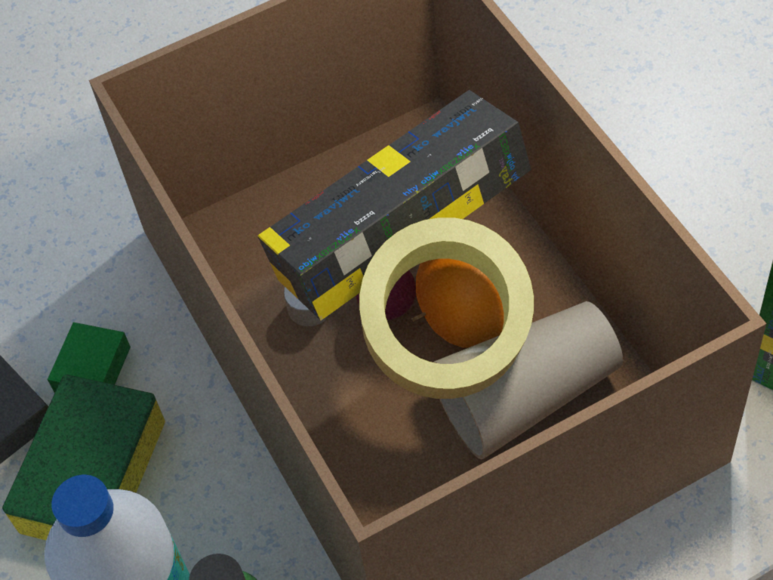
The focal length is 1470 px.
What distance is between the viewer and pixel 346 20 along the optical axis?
103.5 cm

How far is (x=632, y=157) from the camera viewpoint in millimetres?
1109

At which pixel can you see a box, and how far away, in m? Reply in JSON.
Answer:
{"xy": [395, 199], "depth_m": 0.910}

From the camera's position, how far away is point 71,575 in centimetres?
79.6

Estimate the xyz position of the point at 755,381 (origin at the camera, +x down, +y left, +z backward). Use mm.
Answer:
(62, -250, -995)

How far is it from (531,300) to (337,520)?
0.183m

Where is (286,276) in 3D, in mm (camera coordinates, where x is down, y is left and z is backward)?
(-9, 63, -922)

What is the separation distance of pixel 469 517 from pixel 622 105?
441 mm

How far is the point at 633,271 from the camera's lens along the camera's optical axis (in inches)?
37.40

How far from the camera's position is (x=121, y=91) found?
0.978 m

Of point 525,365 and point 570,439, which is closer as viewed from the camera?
point 570,439

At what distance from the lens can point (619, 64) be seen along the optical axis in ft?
3.810

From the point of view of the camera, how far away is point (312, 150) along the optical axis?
112.3 cm

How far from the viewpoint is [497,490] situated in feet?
2.653

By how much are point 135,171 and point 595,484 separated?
0.356m

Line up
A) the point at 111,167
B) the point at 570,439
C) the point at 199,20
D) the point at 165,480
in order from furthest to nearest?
the point at 199,20 → the point at 111,167 → the point at 165,480 → the point at 570,439

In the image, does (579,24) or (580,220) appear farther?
(579,24)

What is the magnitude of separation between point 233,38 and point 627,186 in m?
0.289
